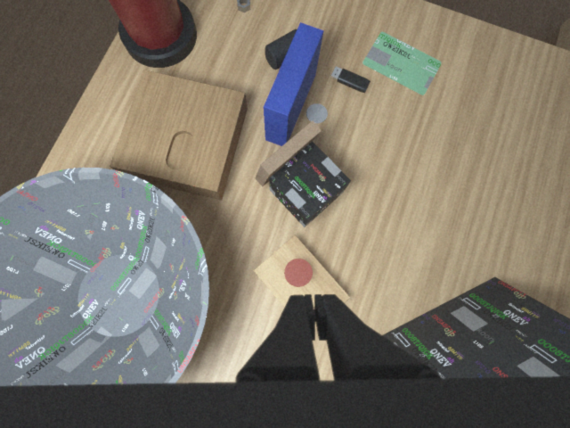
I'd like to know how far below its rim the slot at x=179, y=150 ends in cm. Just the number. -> 0.6
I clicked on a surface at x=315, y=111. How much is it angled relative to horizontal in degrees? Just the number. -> 0
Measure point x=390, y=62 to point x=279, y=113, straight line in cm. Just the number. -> 19.4
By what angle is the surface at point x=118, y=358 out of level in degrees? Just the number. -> 49
